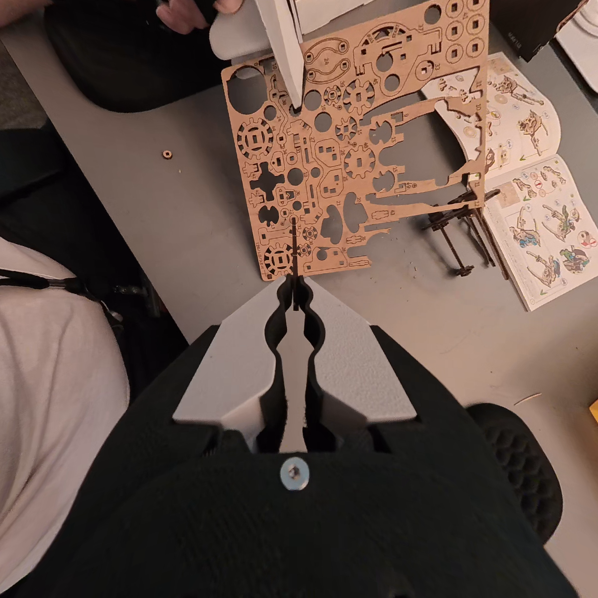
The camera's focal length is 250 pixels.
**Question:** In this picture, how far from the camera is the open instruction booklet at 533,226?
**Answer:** 28.9cm.

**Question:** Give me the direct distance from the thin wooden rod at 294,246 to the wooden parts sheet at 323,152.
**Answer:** 7.6cm.

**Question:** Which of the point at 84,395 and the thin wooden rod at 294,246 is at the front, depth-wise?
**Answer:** The thin wooden rod at 294,246.

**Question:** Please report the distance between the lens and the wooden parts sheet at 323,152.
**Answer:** 19.3cm.

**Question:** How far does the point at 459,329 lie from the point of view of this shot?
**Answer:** 25.9cm.

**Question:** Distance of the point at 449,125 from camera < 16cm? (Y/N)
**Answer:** N.

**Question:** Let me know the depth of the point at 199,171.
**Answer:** 24.0cm.

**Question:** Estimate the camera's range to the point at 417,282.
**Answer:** 25.9cm.

